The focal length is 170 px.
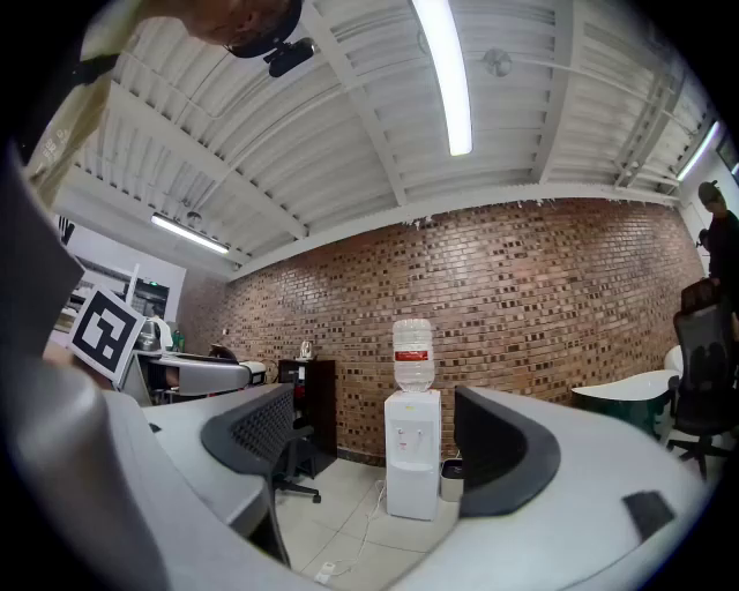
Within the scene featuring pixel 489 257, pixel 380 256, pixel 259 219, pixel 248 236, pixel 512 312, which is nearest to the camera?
pixel 512 312

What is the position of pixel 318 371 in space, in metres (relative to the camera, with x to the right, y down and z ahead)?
(-0.461, 0.643, 1.410)

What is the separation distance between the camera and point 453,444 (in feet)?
3.573

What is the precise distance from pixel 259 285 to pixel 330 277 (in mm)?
1436

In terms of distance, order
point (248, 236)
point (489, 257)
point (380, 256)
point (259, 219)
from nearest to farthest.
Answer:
1. point (489, 257)
2. point (380, 256)
3. point (259, 219)
4. point (248, 236)

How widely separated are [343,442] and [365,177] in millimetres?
2776

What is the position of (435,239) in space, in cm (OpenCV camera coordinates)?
(63.5, -56.7, 160.8)

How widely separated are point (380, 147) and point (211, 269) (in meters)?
3.524

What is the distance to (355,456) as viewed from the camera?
52.05 inches

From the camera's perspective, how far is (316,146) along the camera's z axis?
1295 millimetres

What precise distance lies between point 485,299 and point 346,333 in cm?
131.0

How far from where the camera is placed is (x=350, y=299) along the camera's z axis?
1.792 m

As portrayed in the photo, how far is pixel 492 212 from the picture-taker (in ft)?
4.745

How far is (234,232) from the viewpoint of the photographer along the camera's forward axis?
230.9cm

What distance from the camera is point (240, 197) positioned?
1.584m

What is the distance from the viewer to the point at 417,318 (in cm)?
149.2

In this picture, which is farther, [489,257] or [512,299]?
[489,257]

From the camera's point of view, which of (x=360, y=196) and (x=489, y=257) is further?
(x=360, y=196)

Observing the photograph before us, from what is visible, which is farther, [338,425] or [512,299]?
[338,425]

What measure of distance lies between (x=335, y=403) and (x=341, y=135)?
2.537 m

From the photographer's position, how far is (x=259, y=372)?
1.466 m

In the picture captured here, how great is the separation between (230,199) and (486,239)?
299.0 cm

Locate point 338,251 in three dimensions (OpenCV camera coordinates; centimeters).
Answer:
(-38.7, -55.2, 202.5)
